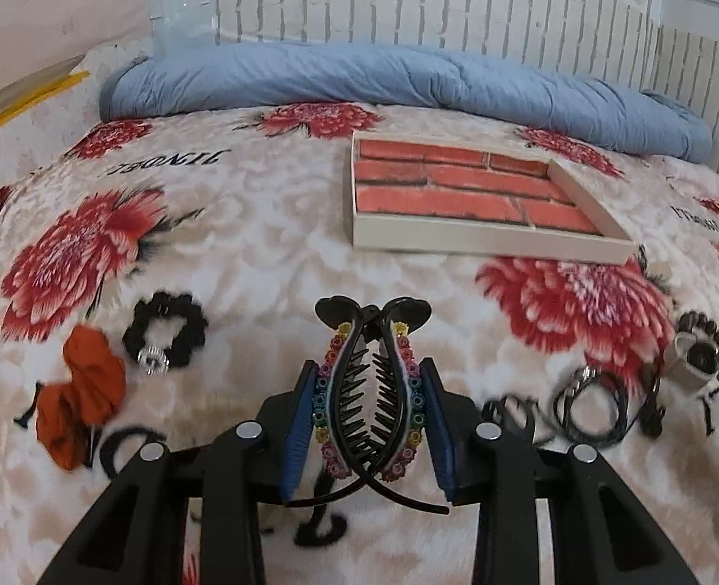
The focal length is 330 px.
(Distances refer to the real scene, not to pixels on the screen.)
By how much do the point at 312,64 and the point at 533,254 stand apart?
0.684 metres

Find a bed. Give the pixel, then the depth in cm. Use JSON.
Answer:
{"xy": [240, 245], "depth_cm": 29.3}

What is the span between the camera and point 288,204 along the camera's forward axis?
34.7cm

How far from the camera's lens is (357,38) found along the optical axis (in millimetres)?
912

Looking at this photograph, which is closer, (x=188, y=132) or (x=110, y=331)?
(x=110, y=331)

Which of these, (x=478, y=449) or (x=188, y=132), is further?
(x=188, y=132)

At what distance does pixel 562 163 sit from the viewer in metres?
0.514

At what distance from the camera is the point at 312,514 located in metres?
0.143

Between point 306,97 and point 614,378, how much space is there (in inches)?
31.15

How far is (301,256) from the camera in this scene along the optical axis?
282 mm

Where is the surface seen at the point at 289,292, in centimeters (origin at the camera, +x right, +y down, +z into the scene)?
(-5.4, 0.0, 25.2)

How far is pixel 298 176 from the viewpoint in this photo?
395 millimetres

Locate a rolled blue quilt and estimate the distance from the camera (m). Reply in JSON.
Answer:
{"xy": [420, 81], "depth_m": 0.665}

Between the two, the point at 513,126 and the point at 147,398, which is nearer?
the point at 147,398

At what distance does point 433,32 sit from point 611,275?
107.4 cm

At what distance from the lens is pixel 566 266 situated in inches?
11.72

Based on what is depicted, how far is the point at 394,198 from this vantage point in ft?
1.193

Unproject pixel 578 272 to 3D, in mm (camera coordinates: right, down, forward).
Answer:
(229, -20, 291)
